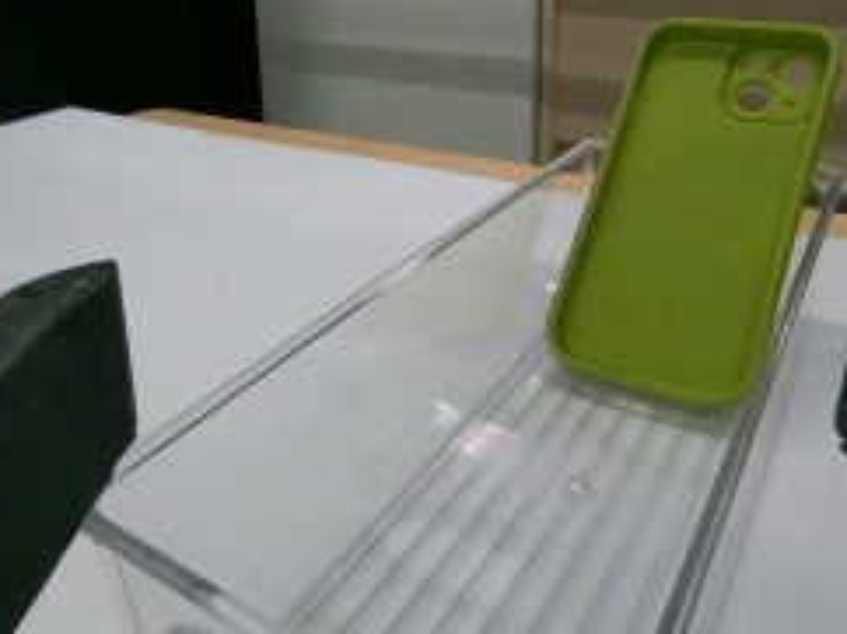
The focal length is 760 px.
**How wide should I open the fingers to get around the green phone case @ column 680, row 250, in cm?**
Approximately 7.5 centimeters.

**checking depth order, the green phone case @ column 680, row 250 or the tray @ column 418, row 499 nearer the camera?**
The tray.

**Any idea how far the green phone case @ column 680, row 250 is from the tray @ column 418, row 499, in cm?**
Approximately 13.3 centimeters.

